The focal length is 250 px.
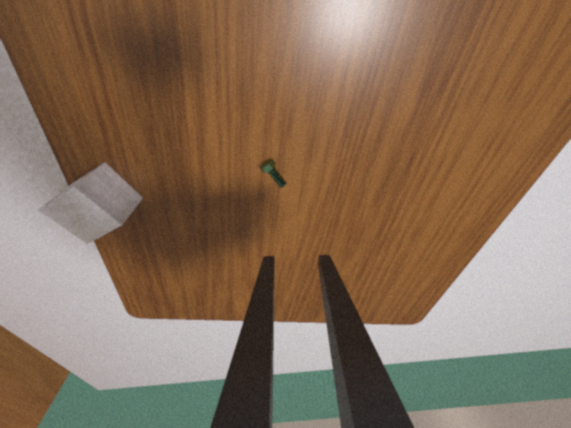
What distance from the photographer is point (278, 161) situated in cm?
21.7

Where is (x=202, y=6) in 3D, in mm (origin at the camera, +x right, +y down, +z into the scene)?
(-51, -129, 153)

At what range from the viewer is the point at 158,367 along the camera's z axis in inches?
17.64

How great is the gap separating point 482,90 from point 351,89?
10.2 cm

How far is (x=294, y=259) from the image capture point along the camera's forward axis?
0.292 m

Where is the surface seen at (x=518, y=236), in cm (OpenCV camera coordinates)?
(27.2, 2.6, 28.7)

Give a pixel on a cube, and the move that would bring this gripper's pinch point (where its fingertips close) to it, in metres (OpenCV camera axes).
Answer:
[93, 204], offset (-0.152, -0.032, 0.052)

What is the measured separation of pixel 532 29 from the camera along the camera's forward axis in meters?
0.168

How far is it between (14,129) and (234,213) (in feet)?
0.595

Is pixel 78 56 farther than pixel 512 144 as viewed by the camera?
No

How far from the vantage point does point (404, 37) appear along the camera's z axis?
16.7 cm

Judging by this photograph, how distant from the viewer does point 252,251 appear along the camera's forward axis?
282mm

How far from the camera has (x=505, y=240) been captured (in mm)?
289

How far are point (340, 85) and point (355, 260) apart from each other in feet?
0.645

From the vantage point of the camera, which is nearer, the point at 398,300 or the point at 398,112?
the point at 398,112

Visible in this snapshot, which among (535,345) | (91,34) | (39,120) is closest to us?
(91,34)

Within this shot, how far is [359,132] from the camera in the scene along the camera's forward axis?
0.672ft

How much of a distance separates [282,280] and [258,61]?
23.9 cm

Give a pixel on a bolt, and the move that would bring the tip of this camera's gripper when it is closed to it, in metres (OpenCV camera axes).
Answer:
(273, 172), offset (-0.016, -0.061, 0.078)
